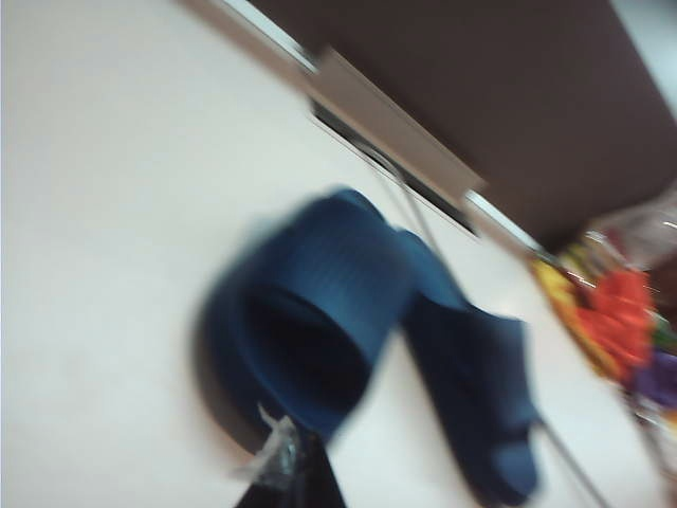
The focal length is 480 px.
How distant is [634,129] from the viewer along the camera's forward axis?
81.3 centimetres

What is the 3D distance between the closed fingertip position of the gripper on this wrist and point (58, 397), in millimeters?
146

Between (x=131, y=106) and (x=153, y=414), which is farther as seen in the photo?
(x=131, y=106)

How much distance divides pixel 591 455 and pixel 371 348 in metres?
0.461

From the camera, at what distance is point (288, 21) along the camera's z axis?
61.7cm

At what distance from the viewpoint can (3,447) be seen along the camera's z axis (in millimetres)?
170

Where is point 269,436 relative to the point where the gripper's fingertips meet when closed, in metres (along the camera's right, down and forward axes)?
(-0.030, 0.052, 0.145)

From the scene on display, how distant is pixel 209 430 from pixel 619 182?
913 mm

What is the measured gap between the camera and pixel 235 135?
0.422m

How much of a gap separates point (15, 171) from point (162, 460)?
160 millimetres

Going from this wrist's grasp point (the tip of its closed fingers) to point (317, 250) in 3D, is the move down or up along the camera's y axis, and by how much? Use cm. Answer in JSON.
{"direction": "up", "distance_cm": 4.1}

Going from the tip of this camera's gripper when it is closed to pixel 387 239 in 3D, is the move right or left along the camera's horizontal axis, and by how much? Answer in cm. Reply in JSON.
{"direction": "right", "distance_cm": 3.7}

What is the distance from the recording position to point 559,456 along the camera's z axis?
20.27 inches

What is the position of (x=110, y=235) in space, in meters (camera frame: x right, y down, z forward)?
(-0.128, -0.011, 0.261)

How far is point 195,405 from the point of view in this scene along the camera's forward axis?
0.772 feet

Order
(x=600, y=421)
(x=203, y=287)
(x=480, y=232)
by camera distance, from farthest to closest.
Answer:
(x=480, y=232)
(x=600, y=421)
(x=203, y=287)

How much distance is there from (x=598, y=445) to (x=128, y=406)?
611 millimetres

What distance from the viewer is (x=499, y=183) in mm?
874

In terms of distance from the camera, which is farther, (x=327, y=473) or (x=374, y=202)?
(x=374, y=202)

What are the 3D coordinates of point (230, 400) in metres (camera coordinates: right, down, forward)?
(-0.061, 0.076, 0.252)

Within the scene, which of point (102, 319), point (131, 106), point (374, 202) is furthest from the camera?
point (374, 202)

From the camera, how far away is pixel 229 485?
0.223 metres

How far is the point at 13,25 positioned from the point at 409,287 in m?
0.308

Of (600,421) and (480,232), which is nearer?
(600,421)

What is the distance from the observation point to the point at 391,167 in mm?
691

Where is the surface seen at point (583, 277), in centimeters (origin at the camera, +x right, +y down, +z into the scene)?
(44.5, 4.2, 91.2)

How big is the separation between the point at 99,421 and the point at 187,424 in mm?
40
